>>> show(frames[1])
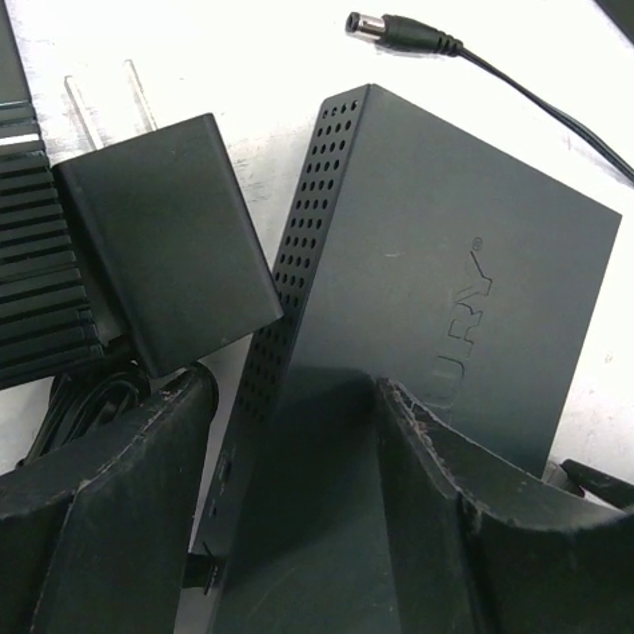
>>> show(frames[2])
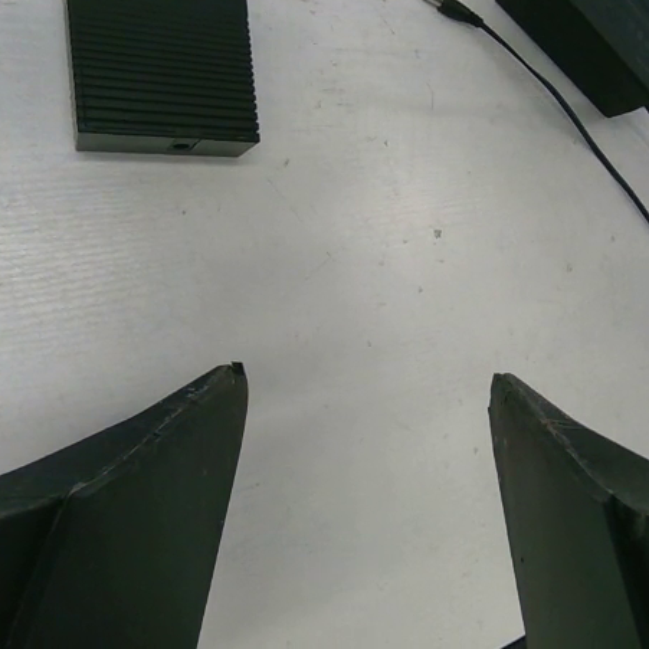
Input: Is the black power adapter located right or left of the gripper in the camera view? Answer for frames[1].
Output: Left
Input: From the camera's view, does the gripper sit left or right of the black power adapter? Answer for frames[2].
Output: Right
